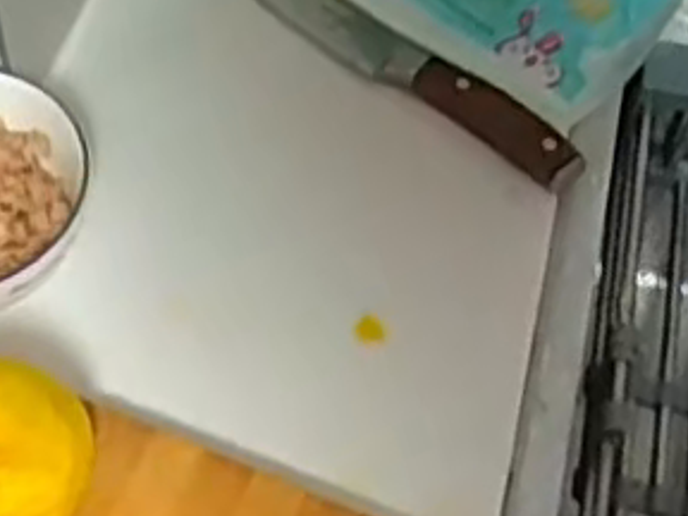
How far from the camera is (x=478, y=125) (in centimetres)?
64.0

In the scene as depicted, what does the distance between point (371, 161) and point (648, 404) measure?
187mm

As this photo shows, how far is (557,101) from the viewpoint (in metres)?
0.64

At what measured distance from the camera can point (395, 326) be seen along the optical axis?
602mm

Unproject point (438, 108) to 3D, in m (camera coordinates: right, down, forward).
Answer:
(0.046, -0.073, 0.647)

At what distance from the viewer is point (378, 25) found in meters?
0.67

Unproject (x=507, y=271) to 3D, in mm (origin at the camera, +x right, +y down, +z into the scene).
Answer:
(75, 6, 613)

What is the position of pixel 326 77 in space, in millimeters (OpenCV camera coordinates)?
(-9, -90, 660)

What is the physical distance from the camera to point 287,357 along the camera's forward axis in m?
0.60

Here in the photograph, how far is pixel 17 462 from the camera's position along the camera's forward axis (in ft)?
1.60

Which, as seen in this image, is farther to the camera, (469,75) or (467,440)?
(469,75)

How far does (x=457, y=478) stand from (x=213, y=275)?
5.67 inches

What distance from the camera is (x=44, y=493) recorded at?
490 mm

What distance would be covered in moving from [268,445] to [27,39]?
0.23 meters

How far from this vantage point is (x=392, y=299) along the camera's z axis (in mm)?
605

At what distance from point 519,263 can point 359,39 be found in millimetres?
146

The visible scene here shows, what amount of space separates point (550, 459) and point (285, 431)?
115 millimetres

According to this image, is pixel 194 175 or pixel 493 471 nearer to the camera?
pixel 493 471

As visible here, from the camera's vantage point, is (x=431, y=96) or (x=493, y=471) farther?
(x=431, y=96)

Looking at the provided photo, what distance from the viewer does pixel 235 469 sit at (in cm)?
54.4
